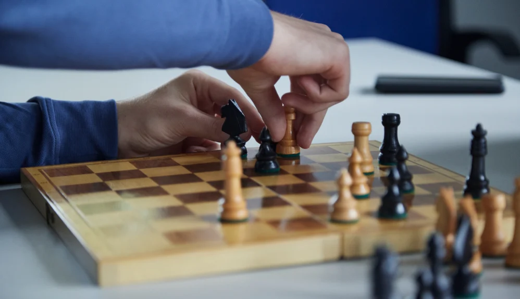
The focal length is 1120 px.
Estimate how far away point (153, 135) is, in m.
1.40
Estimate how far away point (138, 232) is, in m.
1.04
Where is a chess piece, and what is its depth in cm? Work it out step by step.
Location: (233, 187)
Edge pixels: (231, 141), (234, 221)
Apparent size = √((234 − 231)² + (221 − 141)²) = 80 px
Actual size ≈ 7.7 cm
Depth = focal length × actual size ÷ apparent size = 1120 × 7.7 ÷ 80 = 107.8 cm
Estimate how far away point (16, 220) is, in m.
1.16
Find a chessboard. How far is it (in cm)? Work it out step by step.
Location: (189, 224)
Edge pixels: (43, 213), (510, 206)
Apparent size = √((510 − 43)² + (213 − 206)²) = 467 px
Actual size ≈ 45.3 cm
Depth = focal length × actual size ÷ apparent size = 1120 × 45.3 ÷ 467 = 108.6 cm
